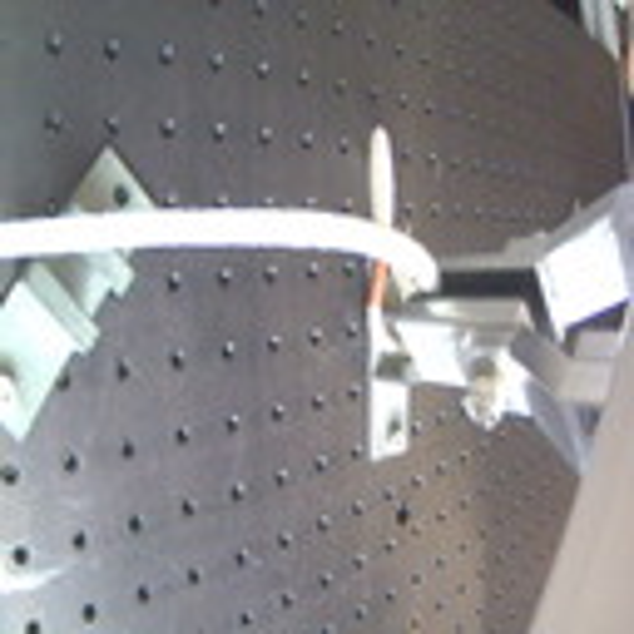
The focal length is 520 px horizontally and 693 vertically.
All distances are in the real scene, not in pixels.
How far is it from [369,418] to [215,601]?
0.112 m

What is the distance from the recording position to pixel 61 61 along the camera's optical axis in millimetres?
182

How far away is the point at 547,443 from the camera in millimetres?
424

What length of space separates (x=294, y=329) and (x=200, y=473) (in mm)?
70

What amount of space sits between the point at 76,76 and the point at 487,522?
34.4cm

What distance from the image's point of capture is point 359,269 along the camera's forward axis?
28.2 cm

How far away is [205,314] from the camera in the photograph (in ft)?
0.736

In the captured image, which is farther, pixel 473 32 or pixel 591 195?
pixel 591 195

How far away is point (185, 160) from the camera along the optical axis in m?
0.217

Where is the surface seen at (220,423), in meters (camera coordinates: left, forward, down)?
(0.041, 0.229, 0.036)

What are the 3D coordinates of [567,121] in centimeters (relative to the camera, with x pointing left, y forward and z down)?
(-24.8, 45.4, -14.2)

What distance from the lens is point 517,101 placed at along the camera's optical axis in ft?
1.286

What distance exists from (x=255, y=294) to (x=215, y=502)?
0.074 metres

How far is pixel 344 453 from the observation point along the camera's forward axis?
10.82 inches

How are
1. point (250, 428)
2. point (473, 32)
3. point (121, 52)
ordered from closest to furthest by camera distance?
point (121, 52) < point (250, 428) < point (473, 32)

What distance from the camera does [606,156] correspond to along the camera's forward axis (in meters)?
0.524

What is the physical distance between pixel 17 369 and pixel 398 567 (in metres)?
0.232

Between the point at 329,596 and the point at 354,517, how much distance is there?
3.6 centimetres

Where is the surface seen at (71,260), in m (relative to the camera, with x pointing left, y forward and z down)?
(0.092, 0.185, -0.016)

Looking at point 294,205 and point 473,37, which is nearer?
point 294,205

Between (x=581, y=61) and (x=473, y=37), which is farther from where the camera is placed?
(x=581, y=61)

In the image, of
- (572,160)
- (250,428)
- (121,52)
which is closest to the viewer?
(121,52)

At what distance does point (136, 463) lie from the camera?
204 millimetres
